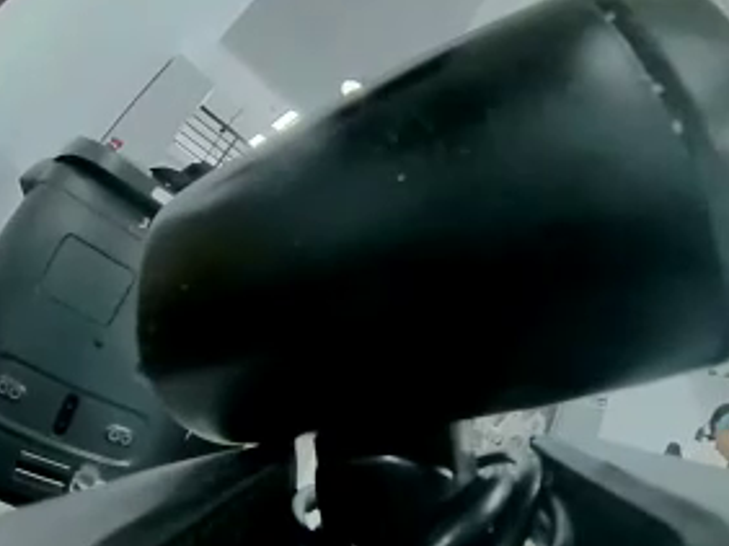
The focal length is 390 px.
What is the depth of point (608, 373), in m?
0.07
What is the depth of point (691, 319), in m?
0.06
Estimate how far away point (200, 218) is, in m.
0.09
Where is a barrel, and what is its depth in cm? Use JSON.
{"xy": [471, 210], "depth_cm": 6.8}
